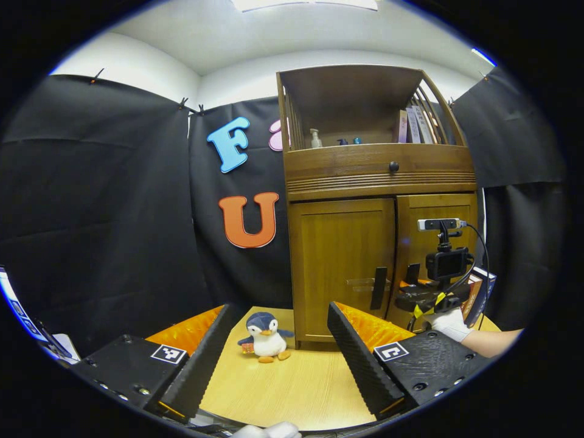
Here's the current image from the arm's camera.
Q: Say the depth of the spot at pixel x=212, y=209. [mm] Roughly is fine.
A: 920
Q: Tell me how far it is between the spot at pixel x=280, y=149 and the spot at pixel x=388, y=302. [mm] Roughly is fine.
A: 852
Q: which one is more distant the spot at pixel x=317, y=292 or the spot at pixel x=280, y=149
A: spot at pixel x=280, y=149
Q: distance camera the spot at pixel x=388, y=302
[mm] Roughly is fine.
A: 453
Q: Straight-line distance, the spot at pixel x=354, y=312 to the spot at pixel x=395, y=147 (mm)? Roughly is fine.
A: 461
